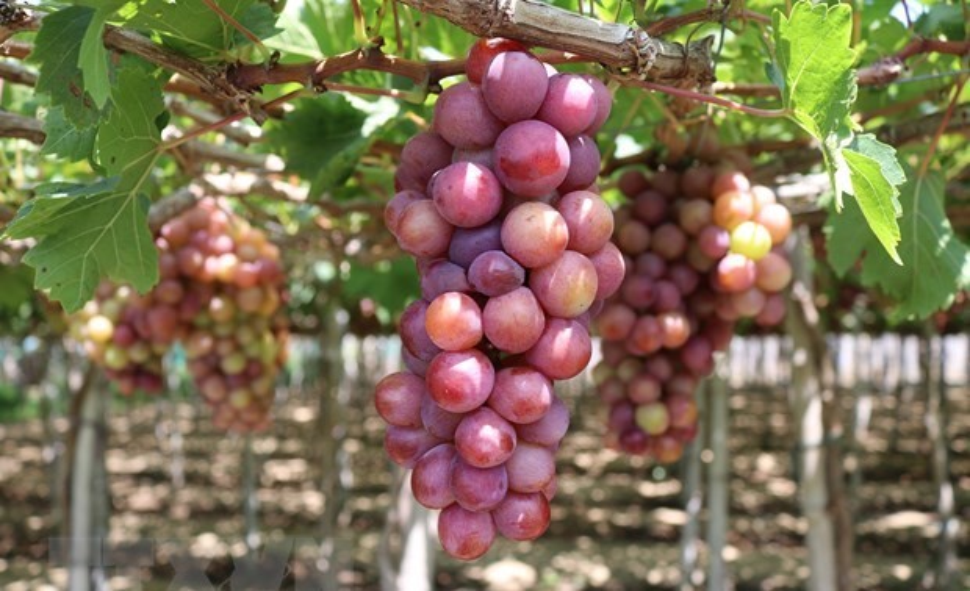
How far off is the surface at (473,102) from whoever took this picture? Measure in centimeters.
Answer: 49.1 cm
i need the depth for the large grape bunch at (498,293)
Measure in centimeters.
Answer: 47.6 cm
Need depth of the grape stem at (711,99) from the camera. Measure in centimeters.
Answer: 50.4 cm
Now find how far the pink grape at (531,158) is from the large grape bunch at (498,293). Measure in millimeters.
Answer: 48 mm
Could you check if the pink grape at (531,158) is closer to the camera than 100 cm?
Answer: yes
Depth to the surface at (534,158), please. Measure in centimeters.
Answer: 47.3 cm
